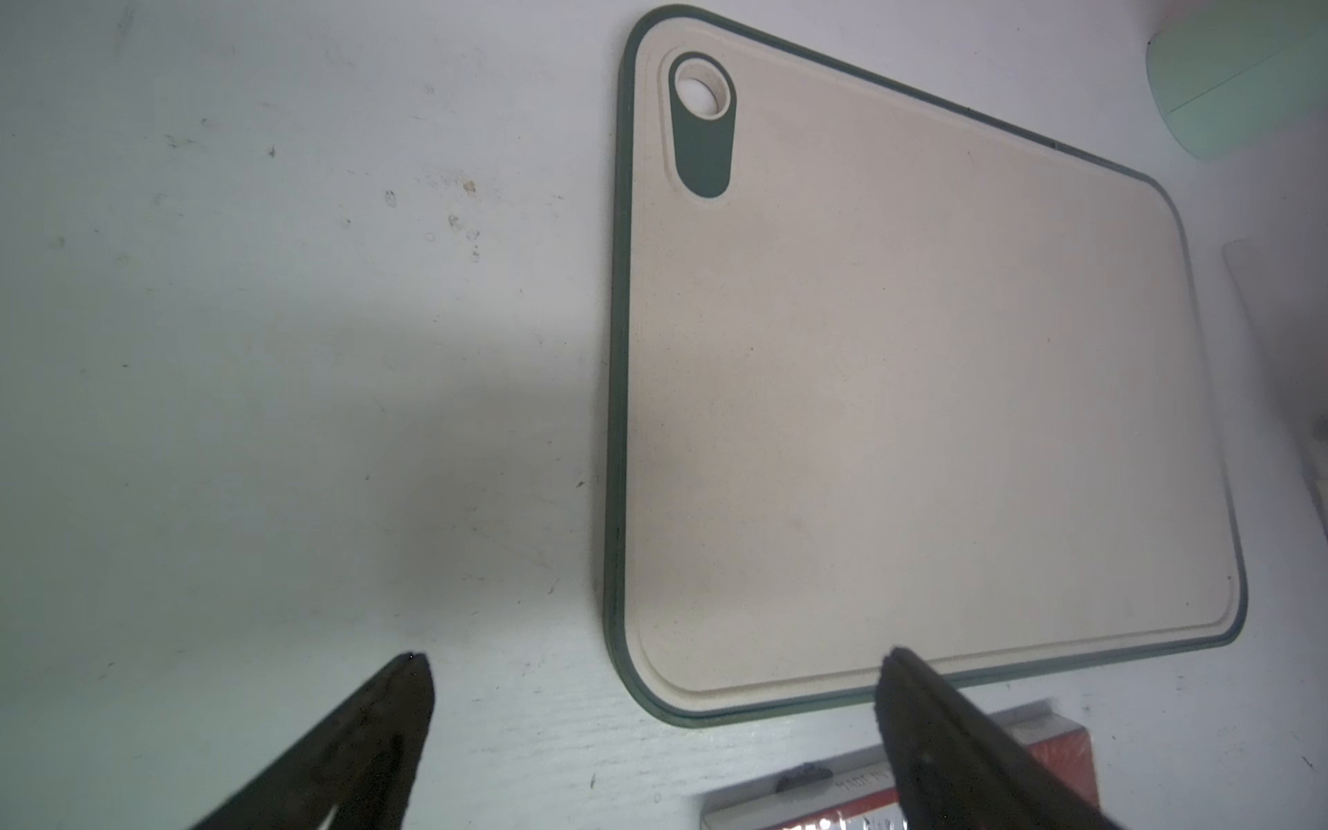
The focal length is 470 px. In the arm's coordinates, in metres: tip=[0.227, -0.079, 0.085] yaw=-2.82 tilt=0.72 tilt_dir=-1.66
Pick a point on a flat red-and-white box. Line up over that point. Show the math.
Flat red-and-white box: at (827, 790)
Going straight down, the gripper lands at: (588, 598)
Error right in the picture: about 0.093 m
Error up in the picture: about -0.071 m
Picture right, in the arm's axes = (cos(yaw), sin(yaw)) = (cos(-2.82), sin(-2.82)) = (-0.949, -0.316)
Picture up, in the arm's axes = (-sin(yaw), cos(yaw)) = (0.316, -0.949)
Move = error right * picture right + error up * picture up = 0.093 * (-0.949, -0.316) + (-0.071) * (0.316, -0.949) = (-0.111, 0.038) m
Goal = tip + move = (0.227, -0.079) + (-0.111, 0.038) = (0.116, -0.041) m
Length of the move = sqrt((-0.111)^2 + 0.038^2) = 0.117 m
Lined up already (within 0.02 m)? 0.117 >= 0.02, so no
